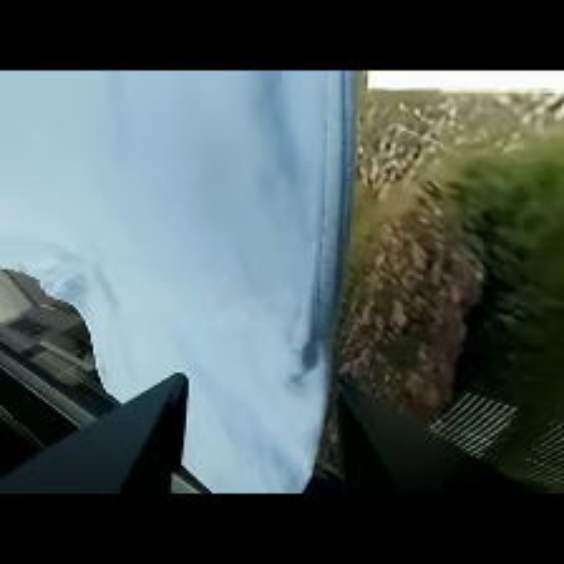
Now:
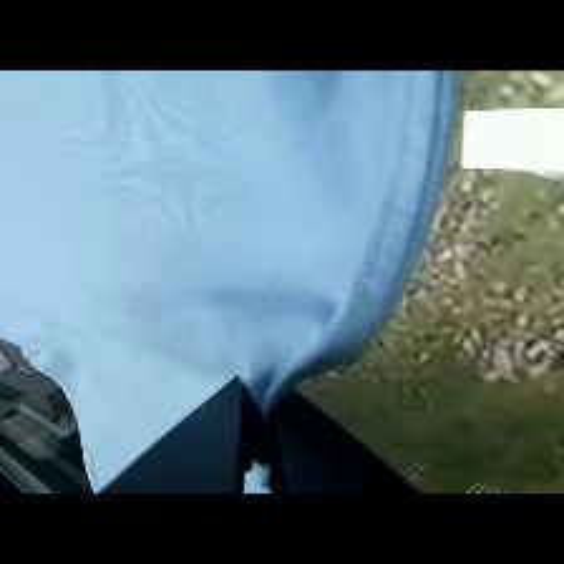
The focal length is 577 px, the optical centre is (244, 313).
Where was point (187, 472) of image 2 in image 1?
on the gripper
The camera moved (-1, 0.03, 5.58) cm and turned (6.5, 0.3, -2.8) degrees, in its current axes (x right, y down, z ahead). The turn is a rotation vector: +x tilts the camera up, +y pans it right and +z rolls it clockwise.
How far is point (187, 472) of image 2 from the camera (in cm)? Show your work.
Match in image 1: it moves with the camera, so can't triangulate
Estimated depth ≈ 13.3 cm
